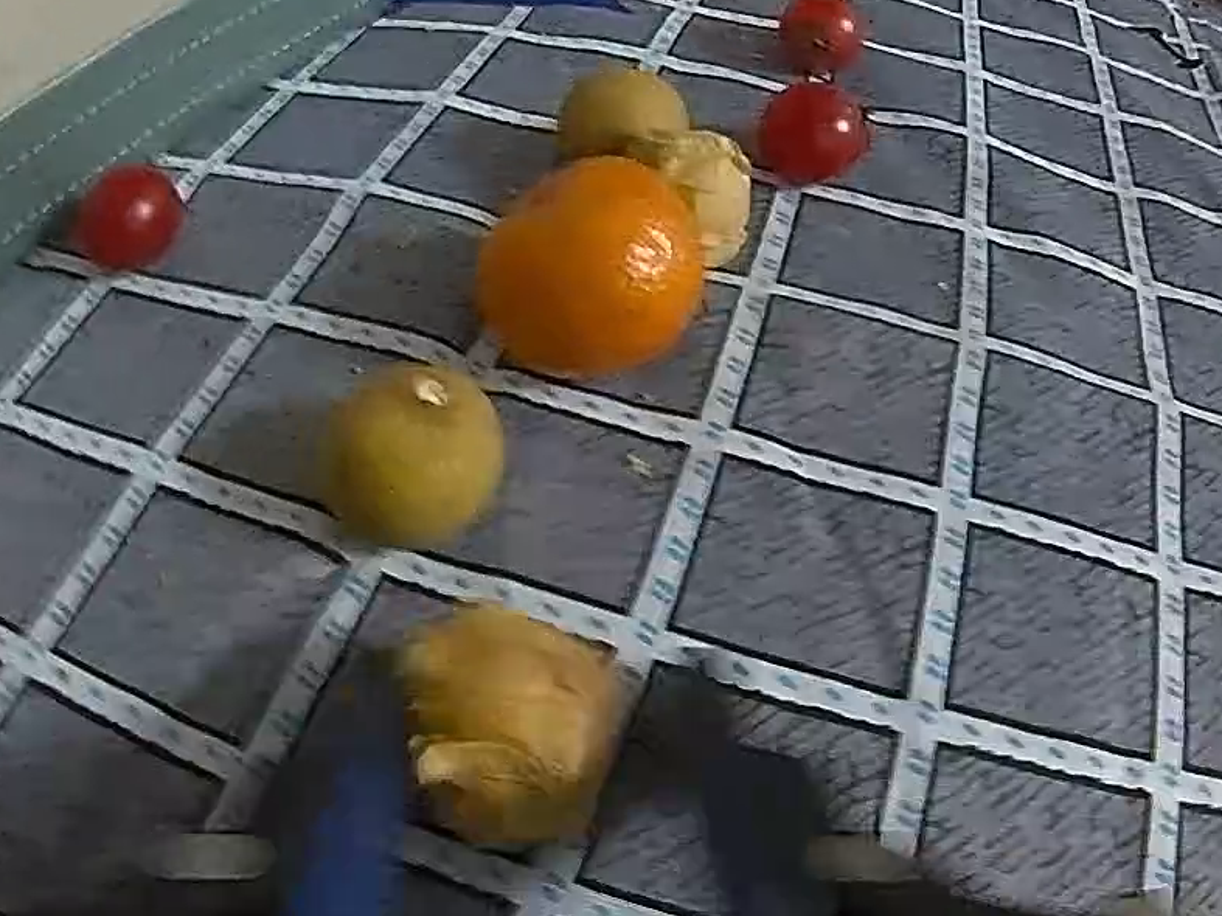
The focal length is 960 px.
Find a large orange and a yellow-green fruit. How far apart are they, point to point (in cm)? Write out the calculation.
Large orange: at (592, 269), depth ≈ 14.5 cm
Yellow-green fruit: at (412, 457), depth ≈ 13.0 cm
Offset in the image plane ≈ 3.8 cm
Depth offset = 14.5 − 13.0 = 1.5 cm
Straight-line distance = √(offset in the image plane² + depth offset²) = √(3.8² + 1.5²) = 4.1 cm
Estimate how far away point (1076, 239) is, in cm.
19.1
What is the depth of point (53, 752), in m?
0.120
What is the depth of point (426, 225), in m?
0.191
